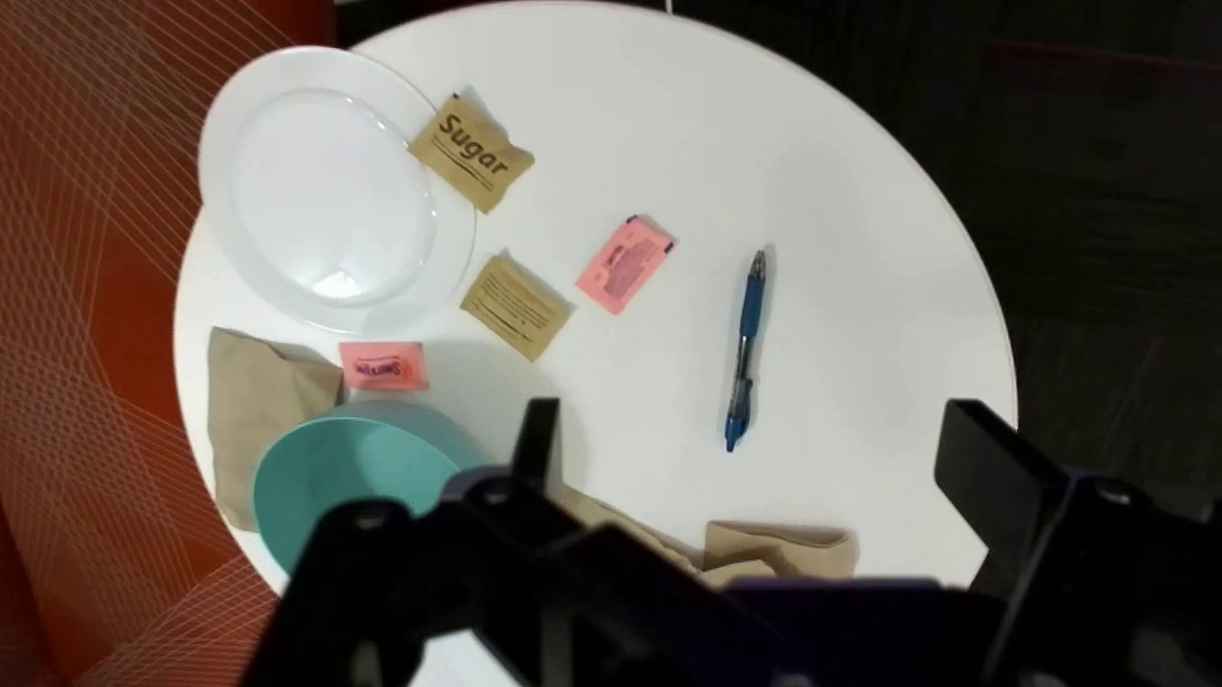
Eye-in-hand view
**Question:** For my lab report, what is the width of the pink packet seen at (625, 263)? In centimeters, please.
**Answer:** 3.4 centimeters.

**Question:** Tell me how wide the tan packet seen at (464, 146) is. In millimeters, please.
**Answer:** 57 millimeters.

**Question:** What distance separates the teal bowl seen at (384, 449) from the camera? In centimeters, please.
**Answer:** 52.1 centimeters.

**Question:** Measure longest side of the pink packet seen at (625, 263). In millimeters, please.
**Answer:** 59 millimeters.

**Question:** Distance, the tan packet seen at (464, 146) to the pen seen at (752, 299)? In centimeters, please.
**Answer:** 19.5 centimeters.

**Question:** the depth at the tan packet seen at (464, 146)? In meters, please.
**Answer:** 0.415 meters.

